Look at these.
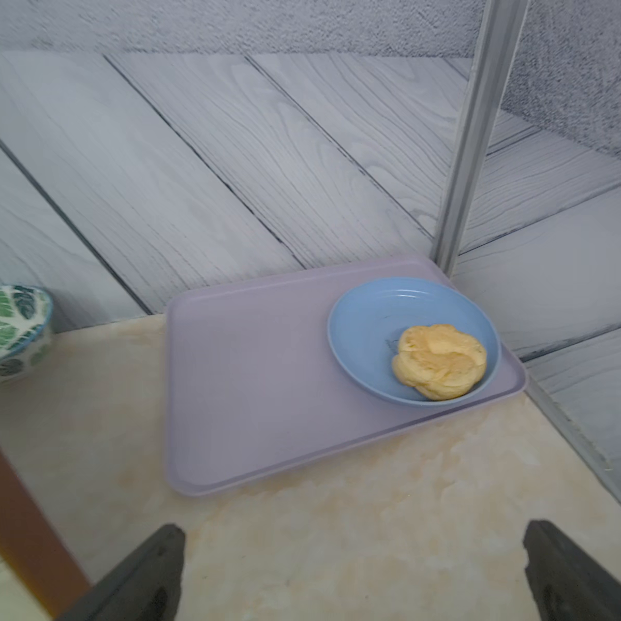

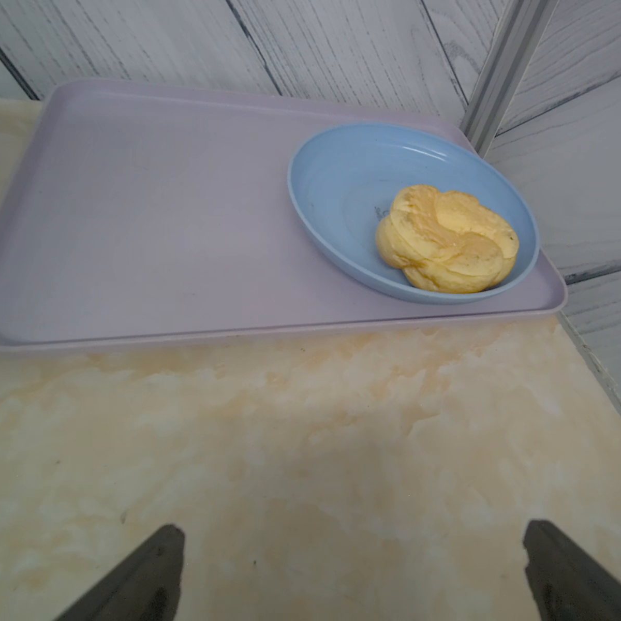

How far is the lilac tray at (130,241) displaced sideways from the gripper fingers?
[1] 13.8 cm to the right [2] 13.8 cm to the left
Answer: [2] 13.8 cm to the left
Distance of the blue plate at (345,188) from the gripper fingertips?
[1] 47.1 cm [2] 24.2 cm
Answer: [2] 24.2 cm
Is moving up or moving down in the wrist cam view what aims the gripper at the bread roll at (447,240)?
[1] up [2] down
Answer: [1] up
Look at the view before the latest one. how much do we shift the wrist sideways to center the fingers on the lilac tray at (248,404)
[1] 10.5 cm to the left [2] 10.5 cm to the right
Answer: [1] 10.5 cm to the left
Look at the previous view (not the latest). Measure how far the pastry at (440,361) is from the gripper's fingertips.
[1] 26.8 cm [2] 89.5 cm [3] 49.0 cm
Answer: [1] 26.8 cm
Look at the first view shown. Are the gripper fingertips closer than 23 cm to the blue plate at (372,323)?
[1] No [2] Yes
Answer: [1] No
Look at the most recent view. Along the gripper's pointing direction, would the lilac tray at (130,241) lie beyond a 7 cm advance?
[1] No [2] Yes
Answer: [2] Yes
